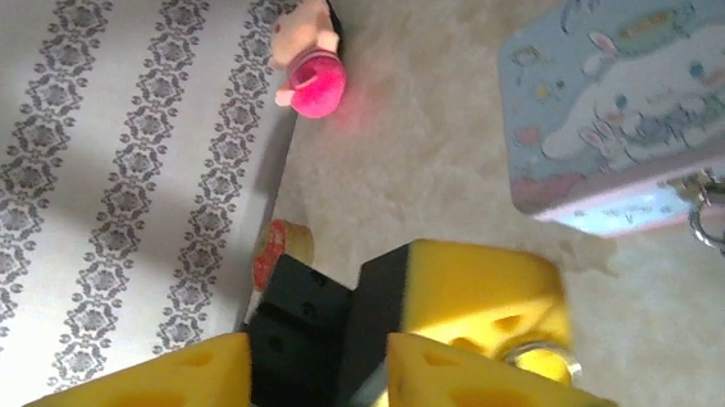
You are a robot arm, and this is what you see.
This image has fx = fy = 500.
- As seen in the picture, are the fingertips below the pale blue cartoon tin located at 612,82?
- Yes.
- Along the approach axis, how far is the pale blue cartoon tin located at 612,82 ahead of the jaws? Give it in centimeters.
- 18.5 centimeters along the approach axis.
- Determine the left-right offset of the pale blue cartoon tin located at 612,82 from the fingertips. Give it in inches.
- It's 6.1 inches to the right.
